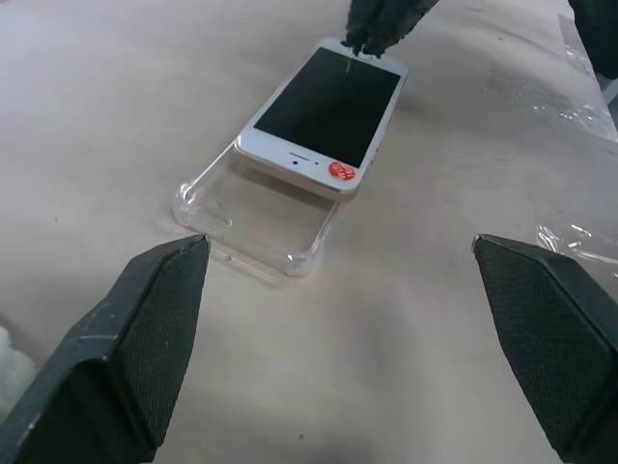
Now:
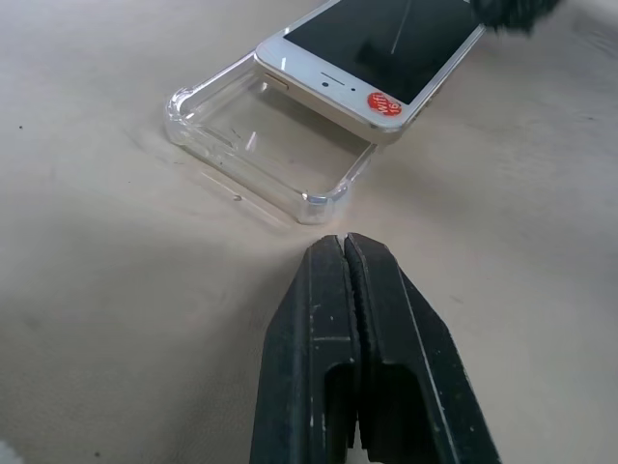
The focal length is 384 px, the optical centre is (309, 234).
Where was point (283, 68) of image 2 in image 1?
[260, 154]
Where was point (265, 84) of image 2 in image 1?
[246, 165]
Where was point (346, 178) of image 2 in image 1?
[318, 237]
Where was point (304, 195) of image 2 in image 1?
[289, 257]
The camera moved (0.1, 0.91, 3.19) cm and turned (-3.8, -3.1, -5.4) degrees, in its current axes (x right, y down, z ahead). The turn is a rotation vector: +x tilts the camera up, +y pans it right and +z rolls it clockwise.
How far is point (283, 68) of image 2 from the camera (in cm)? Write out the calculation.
In image 1: (260, 154)
Lens distortion: small
With the camera's turn undone = (260, 154) rotated by (3.8, 3.1, 5.4) degrees = (289, 124)
Shift in y = 124 - 68 = 56 px
Pixels from centre = 124 - 234 = -110 px
Depth = (focal length * move down - pixels from centre * move ahead) / shift = (384 * 0.91 - (-110) * 3.19) / 56 = (349.44 - (-350.9)) / 56 = 700.34 / 56 = 12.5 cm
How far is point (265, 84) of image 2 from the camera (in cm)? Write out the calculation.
In image 1: (246, 165)
Lens distortion: small
With the camera's turn undone = (246, 165) rotated by (3.8, 3.1, 5.4) degrees = (274, 134)
Shift in y = 134 - 84 = 50 px
Pixels from centre = 134 - 234 = -100 px
Depth = (focal length * move down - pixels from centre * move ahead) / shift = (384 * 0.91 - (-100) * 3.19) / 50 = (349.44 - (-319)) / 50 = 668.44 / 50 = 13.4 cm
